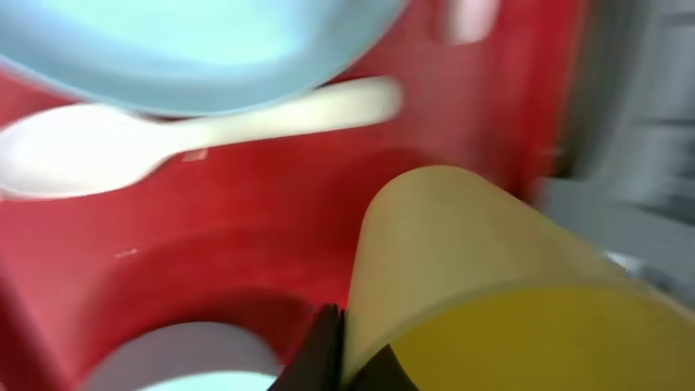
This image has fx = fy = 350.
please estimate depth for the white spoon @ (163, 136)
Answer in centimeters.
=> 13.4
